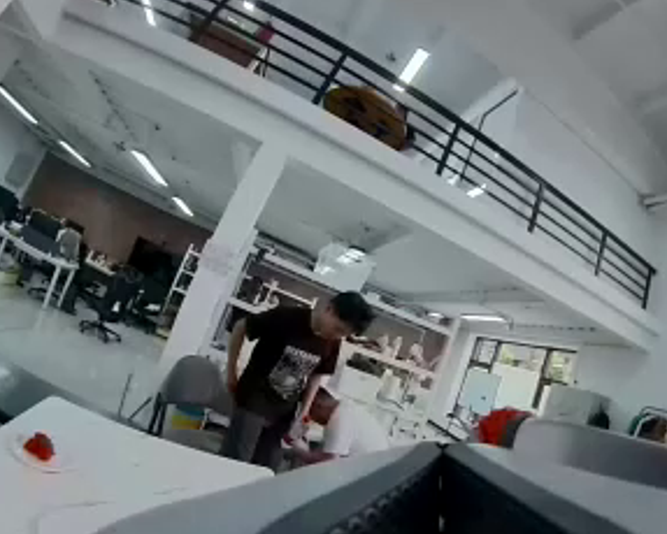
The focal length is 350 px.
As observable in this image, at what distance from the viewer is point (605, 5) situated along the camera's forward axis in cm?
291.9

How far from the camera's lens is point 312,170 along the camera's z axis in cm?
286.3

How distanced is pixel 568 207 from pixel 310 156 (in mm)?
3177

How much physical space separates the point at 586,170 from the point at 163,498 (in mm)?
5186

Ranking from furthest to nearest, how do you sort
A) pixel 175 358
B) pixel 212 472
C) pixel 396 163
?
pixel 396 163, pixel 175 358, pixel 212 472

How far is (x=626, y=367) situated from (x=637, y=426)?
1.09 meters

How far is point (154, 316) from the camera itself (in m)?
7.34

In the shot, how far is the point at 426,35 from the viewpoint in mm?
4972

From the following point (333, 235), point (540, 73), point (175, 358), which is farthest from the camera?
point (333, 235)

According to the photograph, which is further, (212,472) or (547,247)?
(547,247)

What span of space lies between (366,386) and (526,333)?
4.23 metres

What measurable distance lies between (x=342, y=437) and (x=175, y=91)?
275.9 cm

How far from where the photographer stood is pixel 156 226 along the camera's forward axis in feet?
24.46

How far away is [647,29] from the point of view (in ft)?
8.92

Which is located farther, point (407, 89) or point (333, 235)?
point (333, 235)

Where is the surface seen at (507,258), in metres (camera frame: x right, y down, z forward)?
(1.645, -0.087, 3.064)

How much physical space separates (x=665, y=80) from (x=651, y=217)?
7.175ft

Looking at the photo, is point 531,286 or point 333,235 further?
point 333,235

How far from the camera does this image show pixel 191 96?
2.67m

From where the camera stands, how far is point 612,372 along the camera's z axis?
3.84 m

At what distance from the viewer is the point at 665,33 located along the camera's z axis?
2586mm

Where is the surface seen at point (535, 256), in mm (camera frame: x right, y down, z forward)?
(1978, -117, 3077)

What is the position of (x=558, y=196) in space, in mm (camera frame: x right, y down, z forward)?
(2556, -869, 3451)
